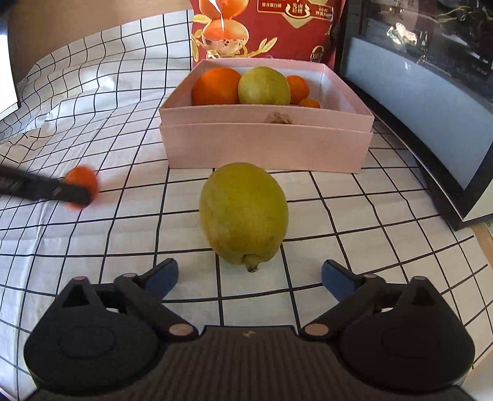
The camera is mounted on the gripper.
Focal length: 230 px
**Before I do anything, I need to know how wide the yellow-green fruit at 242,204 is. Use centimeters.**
5.5

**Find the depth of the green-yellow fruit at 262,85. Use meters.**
0.224

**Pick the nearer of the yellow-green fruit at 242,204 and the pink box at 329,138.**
yellow-green fruit

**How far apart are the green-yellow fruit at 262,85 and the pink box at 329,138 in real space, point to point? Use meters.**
0.094

